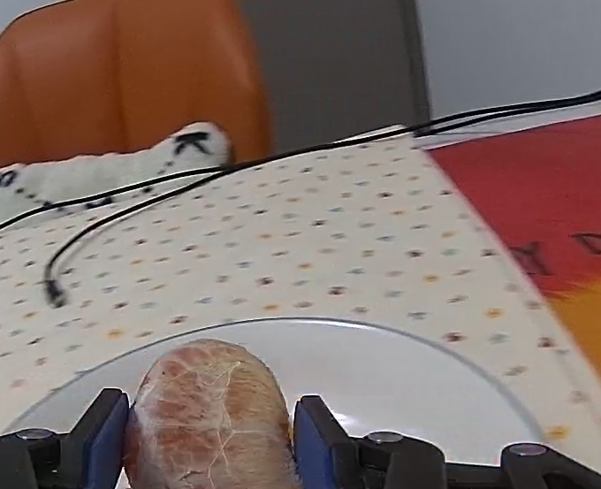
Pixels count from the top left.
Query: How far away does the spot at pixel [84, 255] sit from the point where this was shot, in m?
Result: Approx. 0.459 meters.
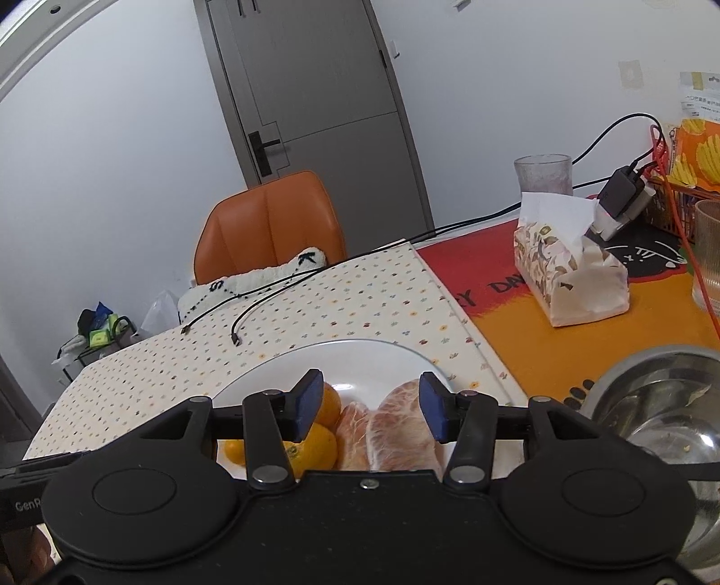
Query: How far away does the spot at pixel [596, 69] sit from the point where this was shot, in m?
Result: Approx. 0.438 meters.
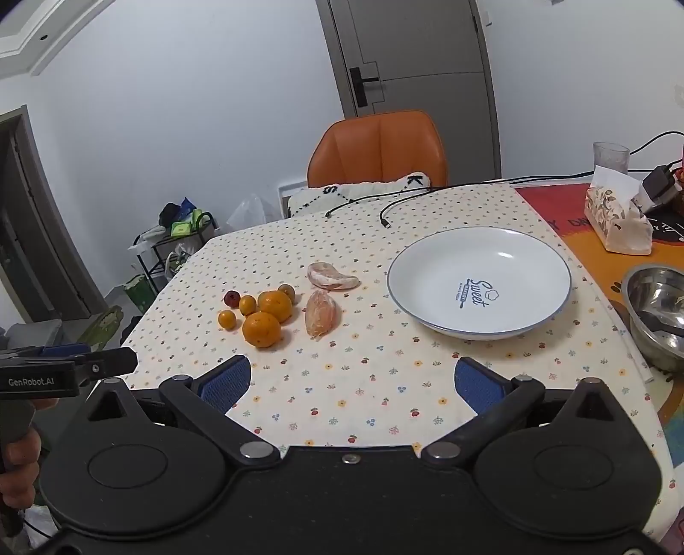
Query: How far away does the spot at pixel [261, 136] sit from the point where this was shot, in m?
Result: Approx. 1.704 meters.
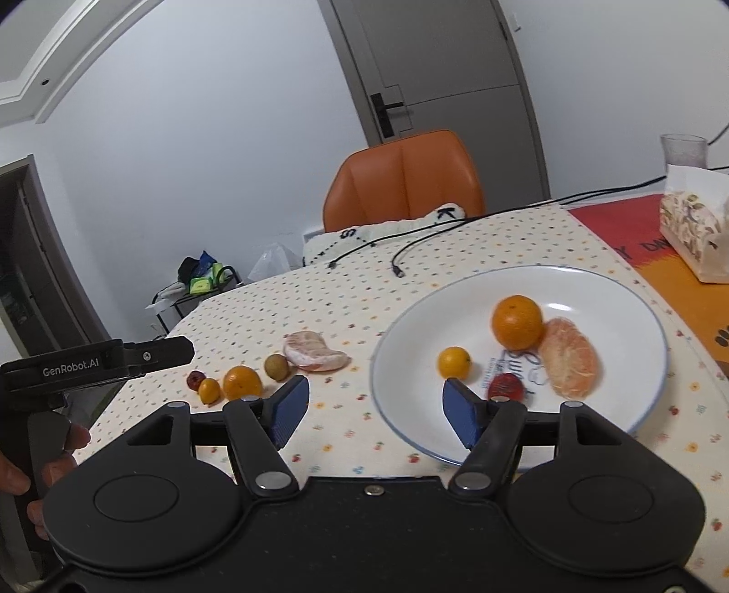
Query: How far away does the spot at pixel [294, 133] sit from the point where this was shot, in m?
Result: Approx. 1.587 meters.
